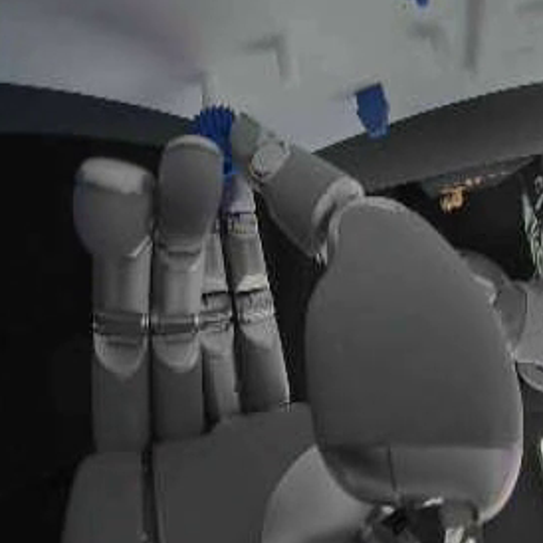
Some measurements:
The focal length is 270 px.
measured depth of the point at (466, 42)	9.9cm
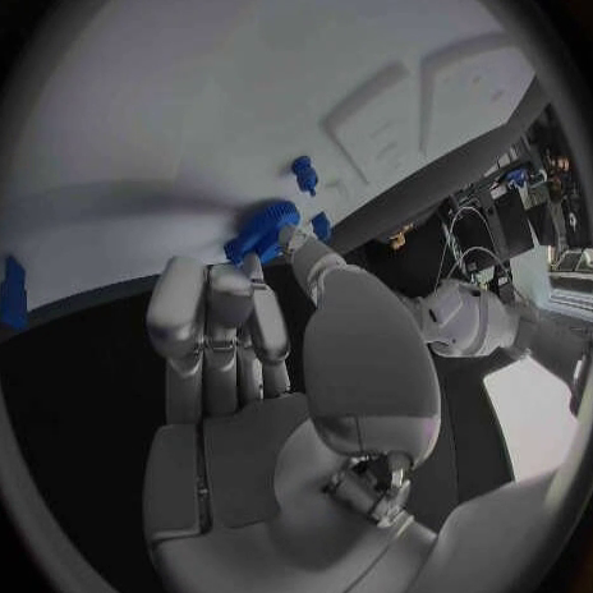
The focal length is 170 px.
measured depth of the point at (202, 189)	8.4cm
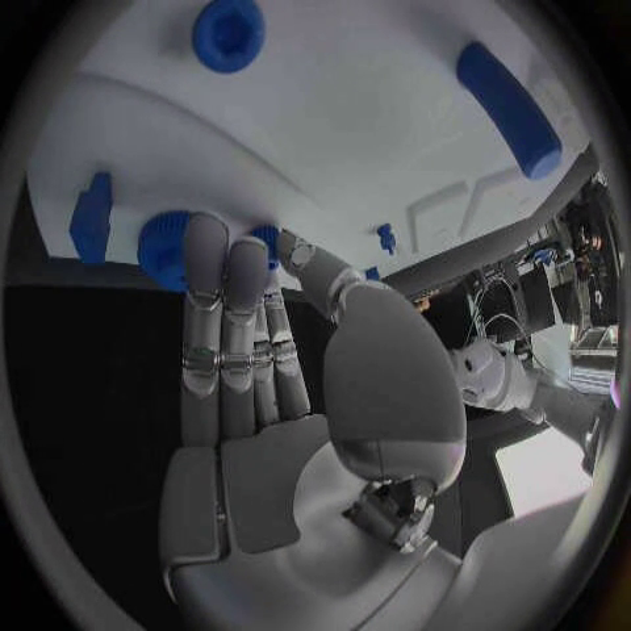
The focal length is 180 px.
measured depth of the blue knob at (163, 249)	8.0cm
